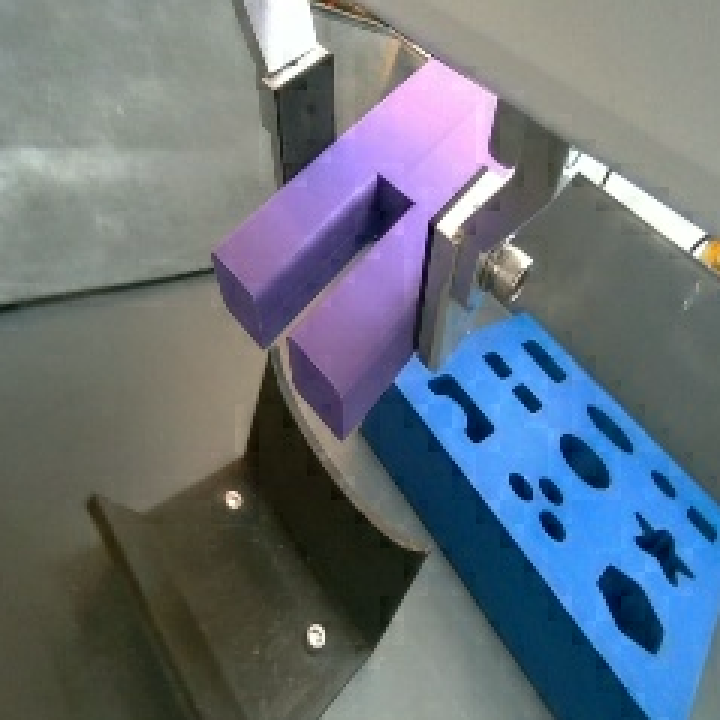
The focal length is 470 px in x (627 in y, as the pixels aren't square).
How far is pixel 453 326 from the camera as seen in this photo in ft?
0.42

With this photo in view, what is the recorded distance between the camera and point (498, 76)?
74 mm

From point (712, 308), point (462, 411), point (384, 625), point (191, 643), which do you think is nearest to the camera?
point (191, 643)

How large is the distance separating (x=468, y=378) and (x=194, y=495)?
217 mm

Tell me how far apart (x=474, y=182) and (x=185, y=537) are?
21.6 centimetres

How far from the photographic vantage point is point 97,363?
31.1 cm

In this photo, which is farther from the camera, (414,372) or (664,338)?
(664,338)

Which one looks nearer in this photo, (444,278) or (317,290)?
(444,278)

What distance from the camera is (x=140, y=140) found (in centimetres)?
37.6

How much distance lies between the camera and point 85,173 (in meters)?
0.34

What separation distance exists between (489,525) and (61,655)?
235 mm

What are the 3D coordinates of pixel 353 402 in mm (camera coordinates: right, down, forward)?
(-2, 8, 120)

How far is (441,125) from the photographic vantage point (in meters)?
0.16

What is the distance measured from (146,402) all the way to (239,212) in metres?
0.19

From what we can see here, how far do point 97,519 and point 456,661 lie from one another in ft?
0.68

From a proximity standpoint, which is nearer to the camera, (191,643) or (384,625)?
(191,643)

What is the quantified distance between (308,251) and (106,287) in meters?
0.28

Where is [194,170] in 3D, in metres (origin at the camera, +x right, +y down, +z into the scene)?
(-0.147, -0.126, 0.410)

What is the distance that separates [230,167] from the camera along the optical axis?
43.7cm

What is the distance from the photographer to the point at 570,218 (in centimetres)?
57.6

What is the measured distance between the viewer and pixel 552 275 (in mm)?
587

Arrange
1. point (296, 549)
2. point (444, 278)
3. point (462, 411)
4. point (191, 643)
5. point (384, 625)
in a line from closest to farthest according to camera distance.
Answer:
point (444, 278) → point (191, 643) → point (384, 625) → point (296, 549) → point (462, 411)

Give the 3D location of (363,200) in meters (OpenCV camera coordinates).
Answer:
(0.001, -0.037, 0.145)
